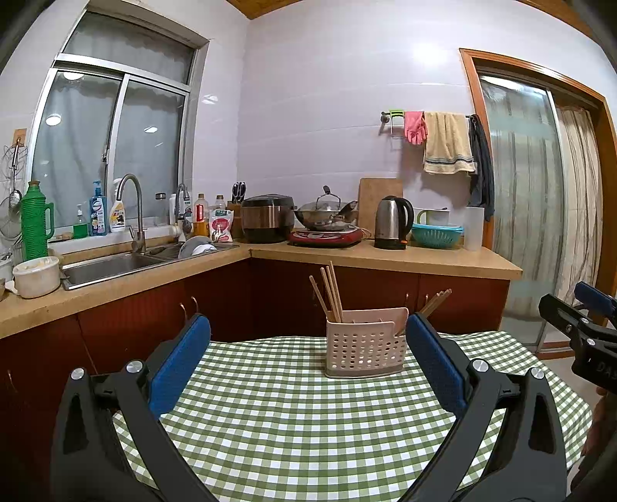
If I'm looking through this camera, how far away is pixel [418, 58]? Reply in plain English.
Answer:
The camera is 103.6 cm from pixel [418, 58].
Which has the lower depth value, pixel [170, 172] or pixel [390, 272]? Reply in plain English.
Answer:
Pixel [390, 272] is closer to the camera.
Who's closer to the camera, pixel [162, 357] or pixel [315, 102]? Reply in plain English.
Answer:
Looks like pixel [162, 357].
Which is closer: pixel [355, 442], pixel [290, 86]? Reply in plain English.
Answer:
Pixel [355, 442], I think.
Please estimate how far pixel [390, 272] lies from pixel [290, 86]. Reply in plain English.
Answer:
Straight line: 146.4 cm.
